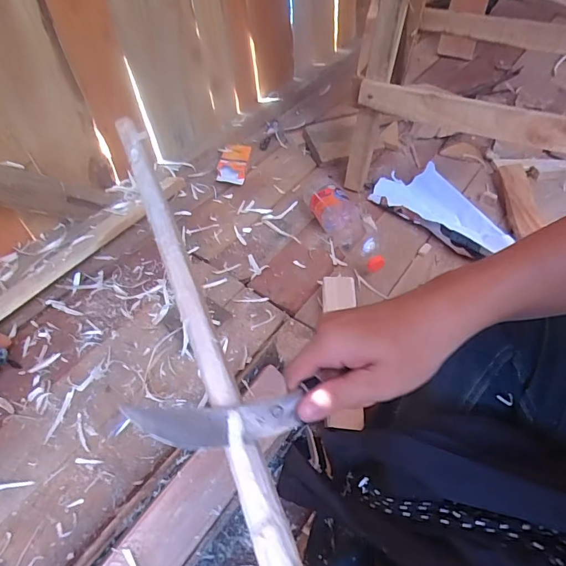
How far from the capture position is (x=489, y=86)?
3.699ft

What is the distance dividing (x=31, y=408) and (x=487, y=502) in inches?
20.08

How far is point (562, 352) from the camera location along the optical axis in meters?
0.371

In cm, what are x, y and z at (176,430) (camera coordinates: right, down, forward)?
(-6.5, 9.0, 26.5)

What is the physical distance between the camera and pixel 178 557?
0.411m

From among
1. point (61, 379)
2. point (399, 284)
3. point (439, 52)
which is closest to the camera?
point (61, 379)

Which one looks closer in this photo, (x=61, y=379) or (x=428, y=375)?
(x=428, y=375)

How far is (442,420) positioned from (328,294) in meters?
0.299

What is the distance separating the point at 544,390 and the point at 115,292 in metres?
0.564

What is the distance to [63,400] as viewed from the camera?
0.547 metres

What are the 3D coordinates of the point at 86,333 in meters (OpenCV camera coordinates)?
(-0.277, 0.071, 0.612)

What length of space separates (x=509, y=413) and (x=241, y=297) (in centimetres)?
40.0

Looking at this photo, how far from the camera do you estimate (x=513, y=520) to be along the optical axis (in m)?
0.316

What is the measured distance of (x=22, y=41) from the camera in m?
0.550

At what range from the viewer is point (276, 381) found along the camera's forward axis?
0.507 meters

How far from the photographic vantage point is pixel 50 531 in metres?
0.460

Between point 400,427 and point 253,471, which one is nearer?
point 253,471

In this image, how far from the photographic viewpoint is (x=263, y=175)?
2.861 feet

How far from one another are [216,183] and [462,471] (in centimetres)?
65.3

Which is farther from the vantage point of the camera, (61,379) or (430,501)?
(61,379)

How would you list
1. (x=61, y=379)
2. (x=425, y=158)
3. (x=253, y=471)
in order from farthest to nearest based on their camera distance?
1. (x=425, y=158)
2. (x=61, y=379)
3. (x=253, y=471)

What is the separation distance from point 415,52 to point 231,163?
2.359ft

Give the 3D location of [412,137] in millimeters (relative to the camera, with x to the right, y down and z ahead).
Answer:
(290, -324, 971)
